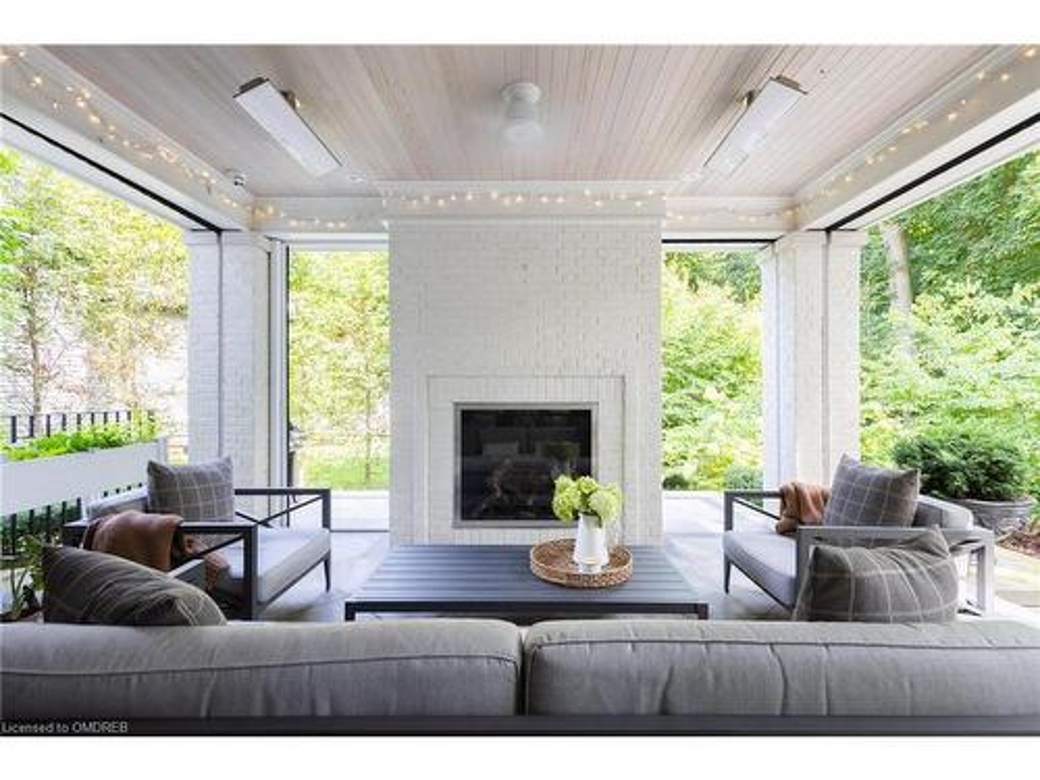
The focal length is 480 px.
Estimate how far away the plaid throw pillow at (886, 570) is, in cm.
108.0
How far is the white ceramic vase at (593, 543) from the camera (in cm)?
220.9
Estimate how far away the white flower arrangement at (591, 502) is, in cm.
224.8
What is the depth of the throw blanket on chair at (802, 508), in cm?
277.0
